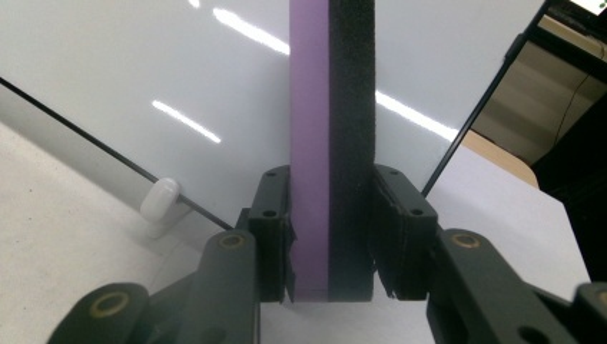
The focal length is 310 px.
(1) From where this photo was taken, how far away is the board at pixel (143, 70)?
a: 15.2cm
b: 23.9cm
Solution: a: 15.2cm
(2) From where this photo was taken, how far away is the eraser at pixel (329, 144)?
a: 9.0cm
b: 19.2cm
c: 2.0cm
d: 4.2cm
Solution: a: 9.0cm
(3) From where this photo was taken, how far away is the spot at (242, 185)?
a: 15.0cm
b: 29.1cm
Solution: a: 15.0cm
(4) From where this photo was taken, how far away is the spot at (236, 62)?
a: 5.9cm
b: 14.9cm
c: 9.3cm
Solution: b: 14.9cm
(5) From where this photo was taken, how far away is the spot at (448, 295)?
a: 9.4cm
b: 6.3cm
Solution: b: 6.3cm
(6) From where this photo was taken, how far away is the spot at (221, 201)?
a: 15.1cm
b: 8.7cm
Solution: a: 15.1cm
